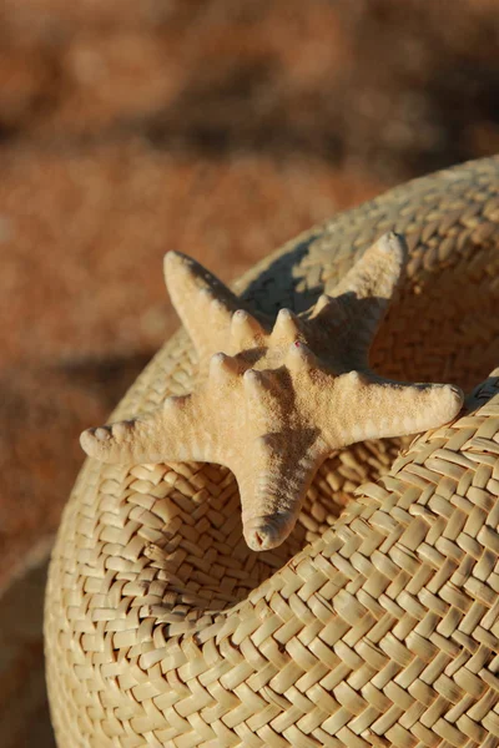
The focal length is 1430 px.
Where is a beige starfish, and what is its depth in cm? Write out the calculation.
Position in the image: (280, 390)
Edge pixels: (107, 461), (399, 274)
Size in pixels = √((399 − 107)² + (461 − 274)²) = 347 px
True size ≈ 9.0 cm
Distance = focal length × true size / size in pixels = 1430 × 9.0 / 347 = 37.1 cm
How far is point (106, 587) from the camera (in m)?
0.378
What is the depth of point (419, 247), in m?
0.427
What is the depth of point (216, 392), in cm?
37.3
